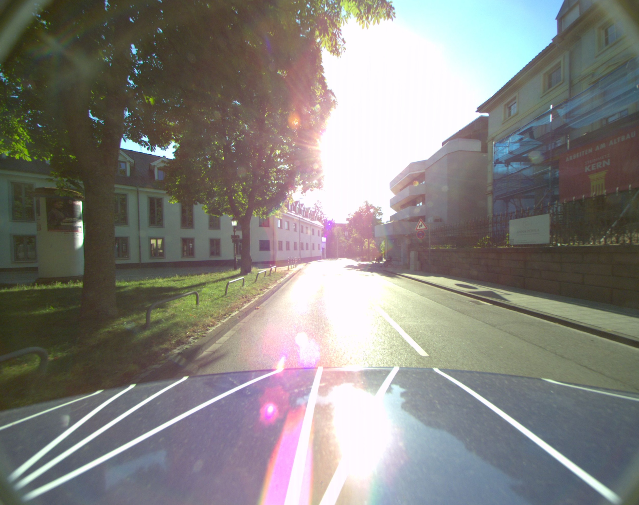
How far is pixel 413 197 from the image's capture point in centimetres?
3097

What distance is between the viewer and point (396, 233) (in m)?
23.1

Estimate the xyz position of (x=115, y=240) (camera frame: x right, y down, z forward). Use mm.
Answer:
(-17331, -1203, 18925)

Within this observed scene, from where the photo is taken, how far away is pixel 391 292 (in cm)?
884

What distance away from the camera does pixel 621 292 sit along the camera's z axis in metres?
5.45

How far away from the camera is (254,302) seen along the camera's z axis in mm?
7038

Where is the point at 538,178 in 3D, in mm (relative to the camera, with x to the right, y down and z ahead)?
(10758, -3758, 11103)

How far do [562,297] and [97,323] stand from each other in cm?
1173

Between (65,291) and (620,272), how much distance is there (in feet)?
51.4

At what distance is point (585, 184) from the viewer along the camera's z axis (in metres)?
8.17

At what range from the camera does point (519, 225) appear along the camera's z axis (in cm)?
831

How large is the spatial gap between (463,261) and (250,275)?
11.5 metres

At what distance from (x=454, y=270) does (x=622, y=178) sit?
6.54 metres

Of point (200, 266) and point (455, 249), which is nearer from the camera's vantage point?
point (455, 249)

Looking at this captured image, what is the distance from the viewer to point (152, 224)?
20.4 m

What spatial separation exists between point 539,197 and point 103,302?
1686 cm

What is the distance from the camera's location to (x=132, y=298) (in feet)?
22.0

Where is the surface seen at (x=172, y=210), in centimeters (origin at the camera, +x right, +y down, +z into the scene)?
(-1402, -421, 2127)

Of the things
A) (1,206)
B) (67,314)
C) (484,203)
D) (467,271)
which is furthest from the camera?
(484,203)

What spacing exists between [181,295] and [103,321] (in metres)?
3.44

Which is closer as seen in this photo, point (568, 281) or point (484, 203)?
point (568, 281)

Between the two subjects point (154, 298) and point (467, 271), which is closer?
point (154, 298)

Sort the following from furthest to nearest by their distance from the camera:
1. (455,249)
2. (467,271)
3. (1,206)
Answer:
(1,206) → (455,249) → (467,271)
